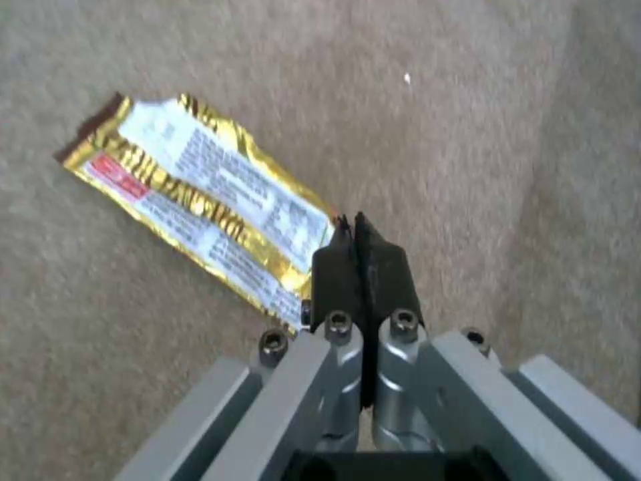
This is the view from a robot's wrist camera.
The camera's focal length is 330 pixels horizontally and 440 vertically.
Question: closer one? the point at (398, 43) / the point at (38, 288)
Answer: the point at (38, 288)

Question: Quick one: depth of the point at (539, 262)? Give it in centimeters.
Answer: roughly 25.6cm

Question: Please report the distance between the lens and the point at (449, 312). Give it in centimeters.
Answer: roughly 22.3cm

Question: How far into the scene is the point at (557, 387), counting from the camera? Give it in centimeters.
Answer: roughly 7.1cm

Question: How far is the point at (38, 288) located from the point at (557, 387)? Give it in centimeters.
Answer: roughly 22.1cm

